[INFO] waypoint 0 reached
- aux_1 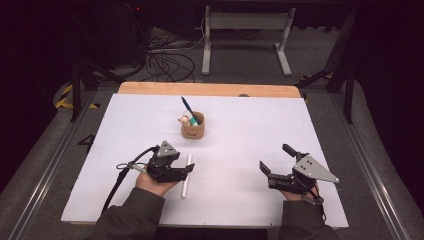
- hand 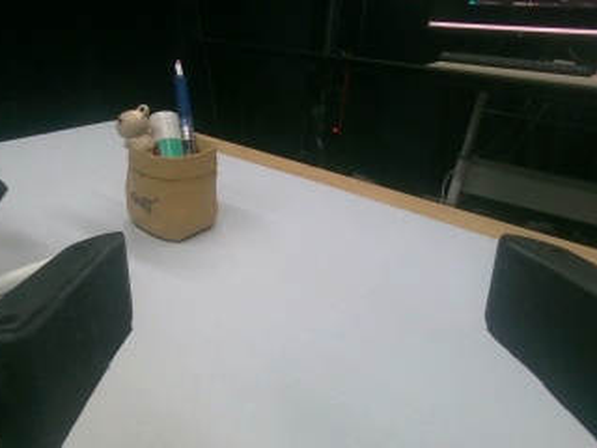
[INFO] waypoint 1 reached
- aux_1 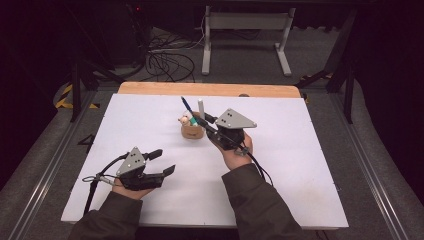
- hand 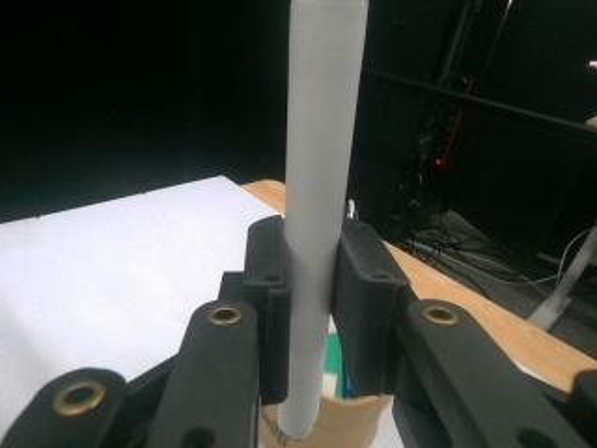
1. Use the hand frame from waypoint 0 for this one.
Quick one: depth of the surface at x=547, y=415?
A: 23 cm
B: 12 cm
A
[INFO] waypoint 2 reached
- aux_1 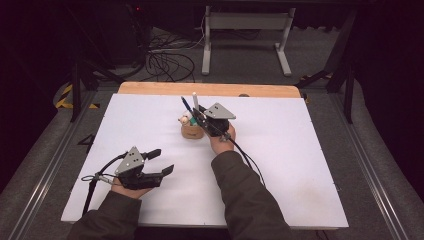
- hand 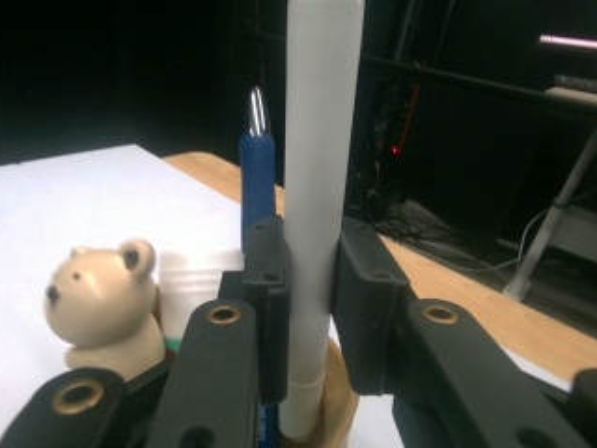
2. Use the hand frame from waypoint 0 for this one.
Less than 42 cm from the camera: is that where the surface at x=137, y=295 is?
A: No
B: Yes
B
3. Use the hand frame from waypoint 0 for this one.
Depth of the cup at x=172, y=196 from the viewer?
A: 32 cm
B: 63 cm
A
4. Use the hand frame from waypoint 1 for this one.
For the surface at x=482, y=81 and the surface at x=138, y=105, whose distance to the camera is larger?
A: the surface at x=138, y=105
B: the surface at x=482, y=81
B
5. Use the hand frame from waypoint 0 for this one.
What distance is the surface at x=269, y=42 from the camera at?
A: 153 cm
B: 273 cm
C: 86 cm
A
